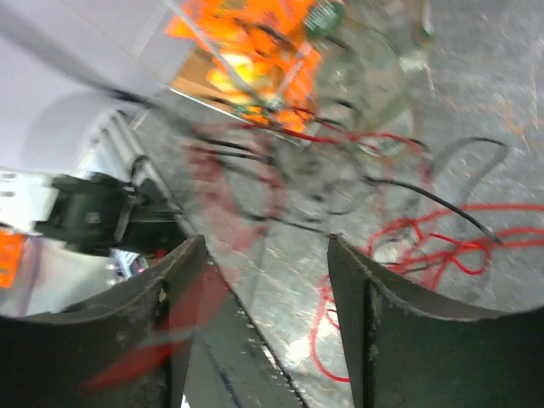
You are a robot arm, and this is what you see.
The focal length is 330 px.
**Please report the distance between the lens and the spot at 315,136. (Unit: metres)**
0.379

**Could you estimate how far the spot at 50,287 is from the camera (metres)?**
0.572

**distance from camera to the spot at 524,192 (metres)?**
0.260

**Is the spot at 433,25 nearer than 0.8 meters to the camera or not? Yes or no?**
yes

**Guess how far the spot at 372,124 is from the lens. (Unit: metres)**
0.250

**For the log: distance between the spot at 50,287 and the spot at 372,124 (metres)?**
0.597

